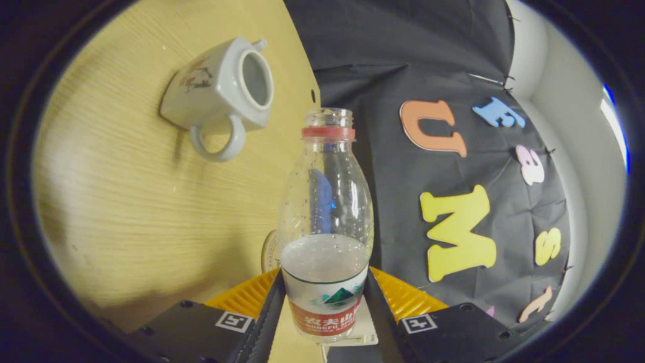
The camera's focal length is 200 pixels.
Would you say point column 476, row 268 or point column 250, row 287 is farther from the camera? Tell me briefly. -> Point column 476, row 268 is the more distant one.
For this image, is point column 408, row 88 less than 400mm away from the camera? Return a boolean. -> false
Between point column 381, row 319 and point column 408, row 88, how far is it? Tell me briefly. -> About 1045mm apart.
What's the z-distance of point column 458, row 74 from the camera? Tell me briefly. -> 874mm.
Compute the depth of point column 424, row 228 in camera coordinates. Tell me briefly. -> Its depth is about 573mm.
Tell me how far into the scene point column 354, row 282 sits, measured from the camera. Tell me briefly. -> I'd estimate 105mm.
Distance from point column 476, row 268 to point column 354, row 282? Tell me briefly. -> Around 702mm, point to point.
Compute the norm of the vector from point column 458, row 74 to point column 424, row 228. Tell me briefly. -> Approximately 1142mm.
